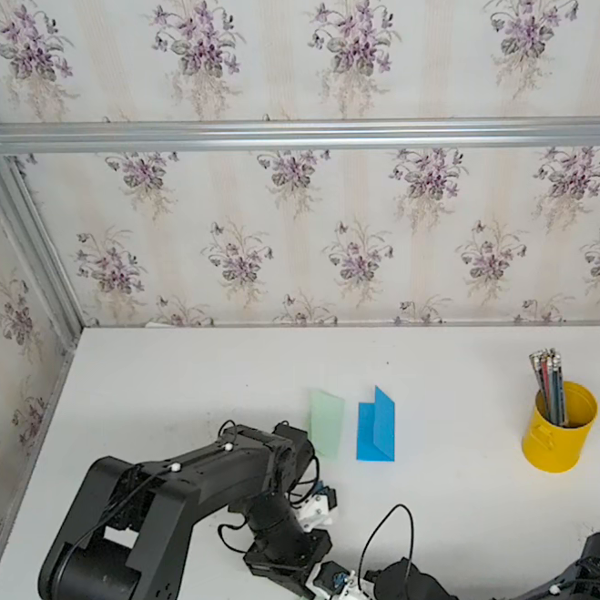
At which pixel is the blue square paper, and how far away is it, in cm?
(375, 431), 103.2 cm
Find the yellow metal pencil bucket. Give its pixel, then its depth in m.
(546, 445), 0.970 m
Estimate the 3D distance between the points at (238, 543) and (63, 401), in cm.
52.3
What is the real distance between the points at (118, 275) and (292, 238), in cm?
32.4
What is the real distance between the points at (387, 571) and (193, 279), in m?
0.689
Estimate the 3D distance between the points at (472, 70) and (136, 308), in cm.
71.7
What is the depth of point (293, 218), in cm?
111.2
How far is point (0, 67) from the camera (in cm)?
90.4
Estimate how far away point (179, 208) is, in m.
1.099
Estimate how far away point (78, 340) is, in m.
1.219
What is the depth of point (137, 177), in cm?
105.3
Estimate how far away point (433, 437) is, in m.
1.078
